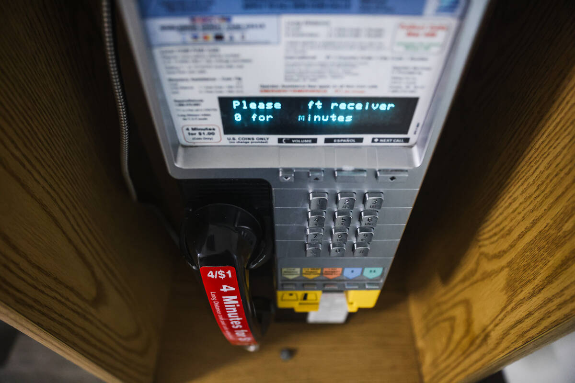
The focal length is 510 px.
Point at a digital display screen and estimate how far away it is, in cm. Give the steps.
Location: (316, 115)
Edges: (222, 115), (411, 115)
Size in pixels = 411 - 222 = 189 px
True size ≈ 13.9 cm
Depth = focal length × true size / size in pixels = 510 × 13.9 / 189 = 37.5 cm
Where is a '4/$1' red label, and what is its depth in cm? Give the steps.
Location: (227, 304)
Edges: (212, 266), (243, 345)
Size in pixels = √((243 - 212)² + (345 - 266)²) = 85 px
True size ≈ 7.4 cm
Depth = focal length × true size / size in pixels = 510 × 7.4 / 85 = 44.4 cm
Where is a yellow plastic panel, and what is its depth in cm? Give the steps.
Location: (300, 300)
Edges: (278, 299), (376, 298)
Size in pixels = √((376 - 278)² + (299 - 298)²) = 98 px
True size ≈ 10.3 cm
Depth = focal length × true size / size in pixels = 510 × 10.3 / 98 = 53.6 cm
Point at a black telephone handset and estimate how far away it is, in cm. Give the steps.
Location: (227, 266)
Edges: (212, 204), (249, 349)
Size in pixels = √((249 - 212)² + (349 - 204)²) = 150 px
True size ≈ 12.5 cm
Depth = focal length × true size / size in pixels = 510 × 12.5 / 150 = 42.5 cm
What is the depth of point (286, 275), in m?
0.495
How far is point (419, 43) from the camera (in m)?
0.338
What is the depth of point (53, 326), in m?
0.407
